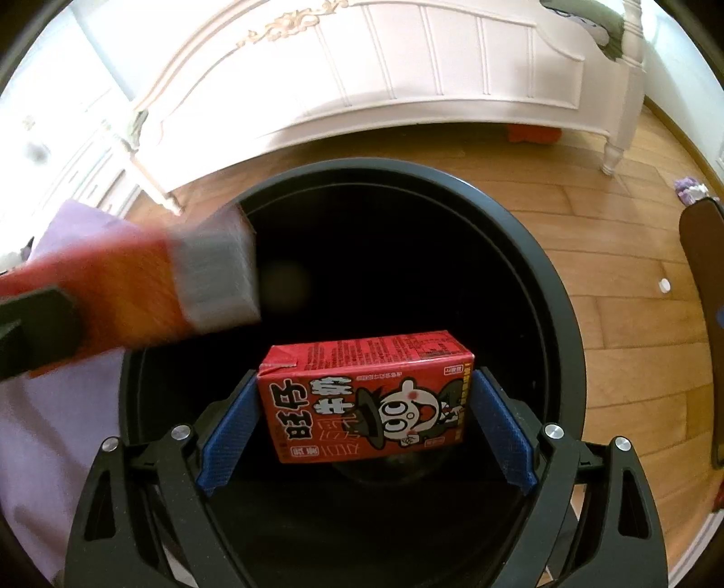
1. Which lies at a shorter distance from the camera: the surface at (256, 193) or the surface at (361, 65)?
surface at (256, 193)
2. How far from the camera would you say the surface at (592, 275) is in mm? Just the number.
504
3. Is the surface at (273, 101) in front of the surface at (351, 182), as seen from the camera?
No.
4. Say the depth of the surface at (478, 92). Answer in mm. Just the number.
561
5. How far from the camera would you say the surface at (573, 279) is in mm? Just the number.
517
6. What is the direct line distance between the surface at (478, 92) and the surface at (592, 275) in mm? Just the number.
565
